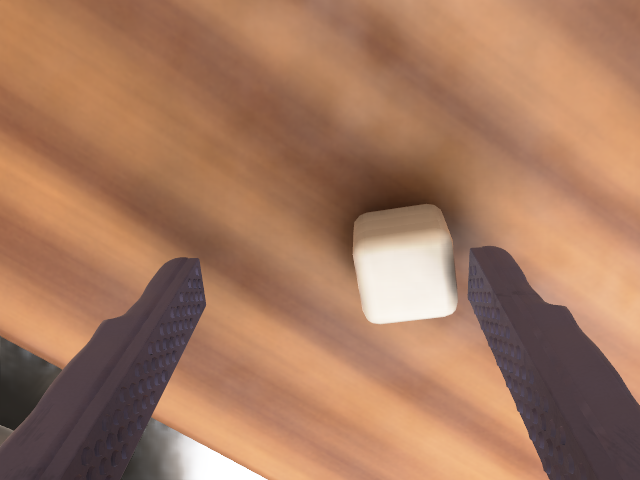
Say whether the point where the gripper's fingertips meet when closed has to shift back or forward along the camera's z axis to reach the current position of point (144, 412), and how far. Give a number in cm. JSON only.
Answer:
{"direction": "back", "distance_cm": 4.8}

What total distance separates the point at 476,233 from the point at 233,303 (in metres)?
0.09

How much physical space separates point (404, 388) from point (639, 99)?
129 mm

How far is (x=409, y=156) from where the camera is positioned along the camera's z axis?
0.585 ft

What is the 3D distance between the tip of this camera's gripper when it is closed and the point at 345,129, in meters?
0.05

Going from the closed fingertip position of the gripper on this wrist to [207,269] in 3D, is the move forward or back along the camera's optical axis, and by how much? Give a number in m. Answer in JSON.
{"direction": "forward", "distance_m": 0.032}

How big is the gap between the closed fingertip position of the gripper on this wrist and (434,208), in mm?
40

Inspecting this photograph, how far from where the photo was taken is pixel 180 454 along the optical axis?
0.28 metres

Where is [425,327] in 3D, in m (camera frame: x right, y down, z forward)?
(0.039, 0.033, 0.203)

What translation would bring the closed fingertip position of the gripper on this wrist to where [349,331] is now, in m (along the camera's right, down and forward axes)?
(0.007, 0.023, 0.038)

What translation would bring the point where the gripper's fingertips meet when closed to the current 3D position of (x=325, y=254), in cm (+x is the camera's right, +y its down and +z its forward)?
(-0.2, -0.6, 2.7)

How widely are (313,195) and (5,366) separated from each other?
18.2 cm

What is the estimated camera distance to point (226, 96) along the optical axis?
175mm

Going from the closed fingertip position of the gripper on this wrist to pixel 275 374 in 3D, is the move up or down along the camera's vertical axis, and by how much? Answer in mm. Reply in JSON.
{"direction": "down", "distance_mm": 42}

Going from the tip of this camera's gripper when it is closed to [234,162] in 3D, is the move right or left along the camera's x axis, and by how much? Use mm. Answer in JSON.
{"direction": "left", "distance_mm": 33}

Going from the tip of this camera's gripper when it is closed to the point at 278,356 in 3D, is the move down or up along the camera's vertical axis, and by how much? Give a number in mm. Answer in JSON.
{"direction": "down", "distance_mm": 34}

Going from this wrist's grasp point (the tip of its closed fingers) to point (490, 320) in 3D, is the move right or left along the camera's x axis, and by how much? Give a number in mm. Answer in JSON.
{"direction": "right", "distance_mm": 39}

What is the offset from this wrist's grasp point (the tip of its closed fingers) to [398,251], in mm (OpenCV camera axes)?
(19, -8, -8)

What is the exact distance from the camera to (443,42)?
16.4cm

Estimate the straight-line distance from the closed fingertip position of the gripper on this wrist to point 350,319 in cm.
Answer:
4.1
